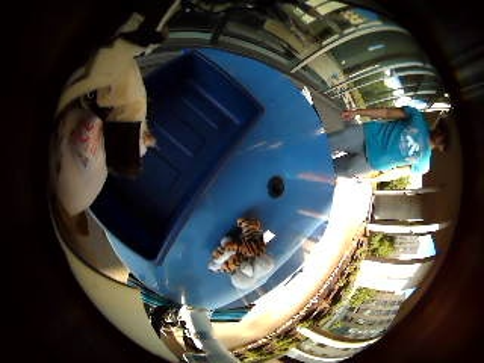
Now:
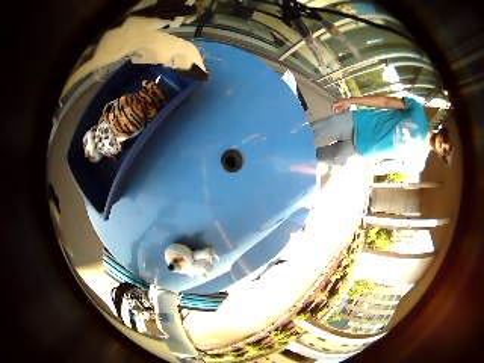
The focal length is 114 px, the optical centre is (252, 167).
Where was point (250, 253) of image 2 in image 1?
[282, 267]
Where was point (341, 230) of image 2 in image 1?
[346, 240]
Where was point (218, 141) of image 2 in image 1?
[265, 169]
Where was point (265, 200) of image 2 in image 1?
[299, 220]
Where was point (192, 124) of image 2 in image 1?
[242, 152]
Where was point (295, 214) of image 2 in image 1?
[318, 228]
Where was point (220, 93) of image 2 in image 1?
[263, 118]
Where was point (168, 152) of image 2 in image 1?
[220, 181]
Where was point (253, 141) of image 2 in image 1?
[291, 167]
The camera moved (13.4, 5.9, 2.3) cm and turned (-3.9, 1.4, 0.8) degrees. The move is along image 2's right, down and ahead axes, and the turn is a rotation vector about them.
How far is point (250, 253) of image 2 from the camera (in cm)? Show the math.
In image 1: (282, 267)
Lens distortion: too large to triangulate
Estimated depth ≈ 37.7 cm
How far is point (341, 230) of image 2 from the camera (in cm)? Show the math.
In image 1: (346, 240)
Lens distortion: too large to triangulate
Estimated depth ≈ 278.6 cm
